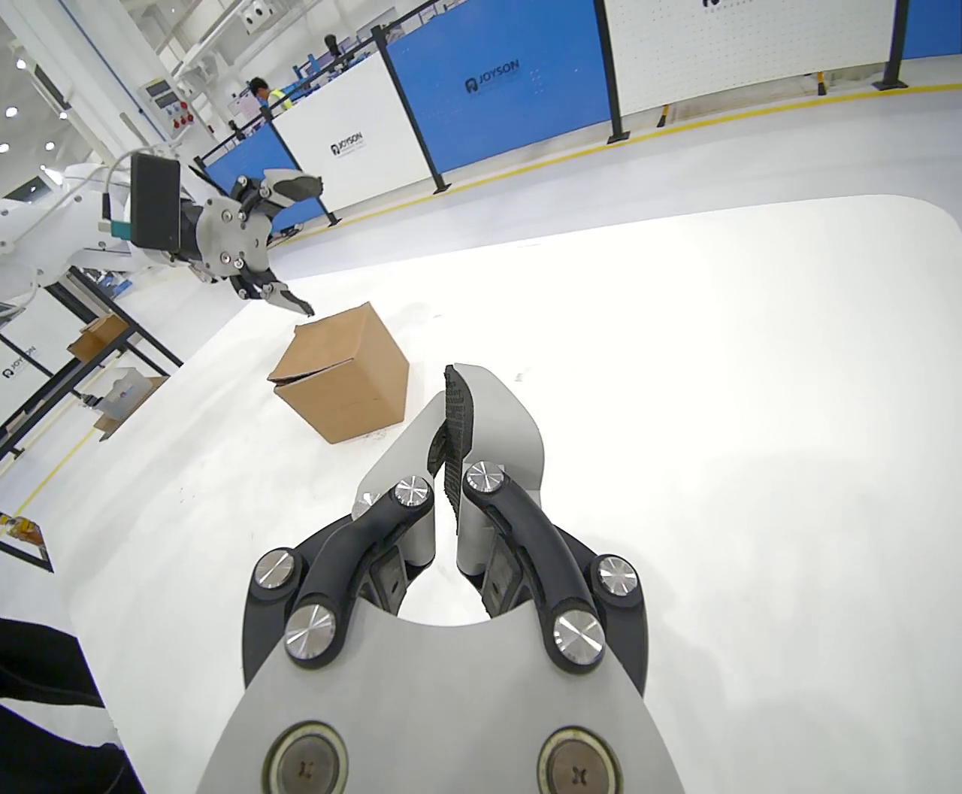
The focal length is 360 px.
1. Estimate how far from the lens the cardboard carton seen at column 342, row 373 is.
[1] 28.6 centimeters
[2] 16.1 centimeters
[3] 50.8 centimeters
[1]
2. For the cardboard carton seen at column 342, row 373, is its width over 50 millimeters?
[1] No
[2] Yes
[2]
